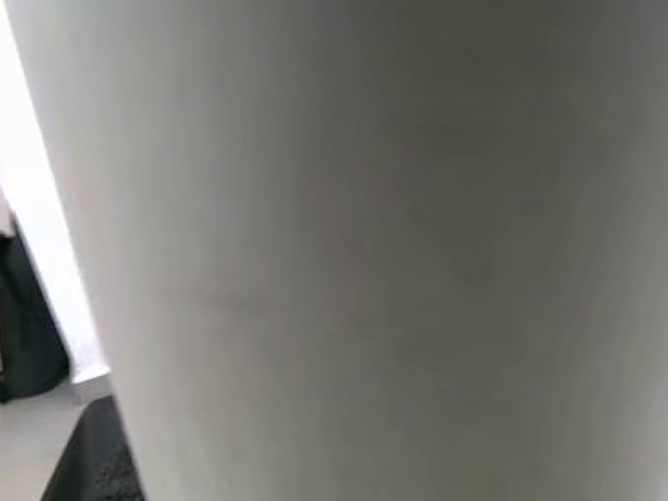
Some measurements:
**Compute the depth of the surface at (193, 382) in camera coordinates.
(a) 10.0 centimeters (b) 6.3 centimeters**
(b) 6.3 centimeters

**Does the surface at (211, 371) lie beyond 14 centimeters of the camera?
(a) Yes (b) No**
(b) No

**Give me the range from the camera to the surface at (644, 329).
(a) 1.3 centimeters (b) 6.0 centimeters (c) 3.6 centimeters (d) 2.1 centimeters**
(b) 6.0 centimeters

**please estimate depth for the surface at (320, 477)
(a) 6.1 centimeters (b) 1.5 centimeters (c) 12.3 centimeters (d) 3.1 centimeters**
(a) 6.1 centimeters

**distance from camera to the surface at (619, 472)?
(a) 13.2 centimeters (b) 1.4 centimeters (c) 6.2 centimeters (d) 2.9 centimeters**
(c) 6.2 centimeters

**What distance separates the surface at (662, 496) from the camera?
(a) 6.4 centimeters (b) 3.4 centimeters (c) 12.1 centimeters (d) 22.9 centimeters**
(a) 6.4 centimeters

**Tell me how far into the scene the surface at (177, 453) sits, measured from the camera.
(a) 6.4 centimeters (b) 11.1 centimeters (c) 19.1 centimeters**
(a) 6.4 centimeters

